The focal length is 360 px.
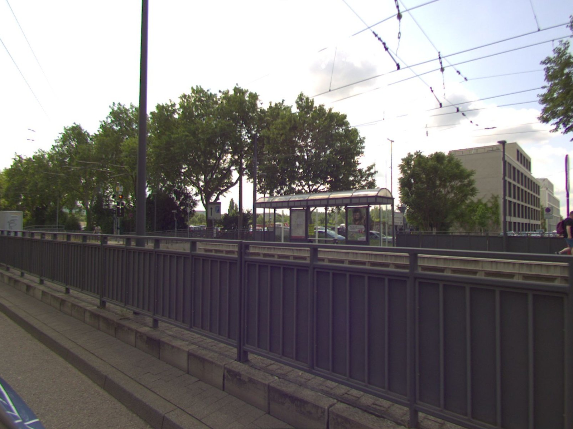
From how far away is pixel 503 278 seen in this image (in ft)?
35.9

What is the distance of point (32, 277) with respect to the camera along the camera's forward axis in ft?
22.6

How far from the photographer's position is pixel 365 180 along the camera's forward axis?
98.8 feet

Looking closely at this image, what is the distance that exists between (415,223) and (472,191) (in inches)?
258

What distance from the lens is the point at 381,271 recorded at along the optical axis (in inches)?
536

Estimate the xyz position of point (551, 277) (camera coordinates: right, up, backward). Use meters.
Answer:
(7.46, -1.72, -10.08)

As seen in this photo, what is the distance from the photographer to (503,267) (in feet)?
35.9

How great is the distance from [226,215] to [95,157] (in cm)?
2289

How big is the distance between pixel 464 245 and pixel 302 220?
9.29 metres

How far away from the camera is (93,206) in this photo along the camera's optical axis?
224 ft

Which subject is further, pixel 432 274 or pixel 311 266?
pixel 311 266

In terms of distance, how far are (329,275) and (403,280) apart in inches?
108

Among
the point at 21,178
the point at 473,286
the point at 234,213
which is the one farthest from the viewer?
the point at 21,178

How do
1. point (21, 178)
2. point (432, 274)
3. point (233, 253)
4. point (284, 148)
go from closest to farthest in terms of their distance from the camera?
1. point (432, 274)
2. point (233, 253)
3. point (284, 148)
4. point (21, 178)

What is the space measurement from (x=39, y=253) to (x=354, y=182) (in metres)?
26.5

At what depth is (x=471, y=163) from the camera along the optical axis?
201ft

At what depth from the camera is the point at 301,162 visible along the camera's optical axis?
30.4 m

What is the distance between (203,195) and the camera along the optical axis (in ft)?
161

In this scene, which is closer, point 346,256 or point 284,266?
point 346,256

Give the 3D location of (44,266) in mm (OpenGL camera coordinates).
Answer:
(-4402, -921, -6509)

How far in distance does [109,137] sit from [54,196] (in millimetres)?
39884

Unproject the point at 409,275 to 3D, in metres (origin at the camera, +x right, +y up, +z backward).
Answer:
(4.42, -2.14, -12.90)

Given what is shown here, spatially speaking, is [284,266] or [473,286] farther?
[284,266]
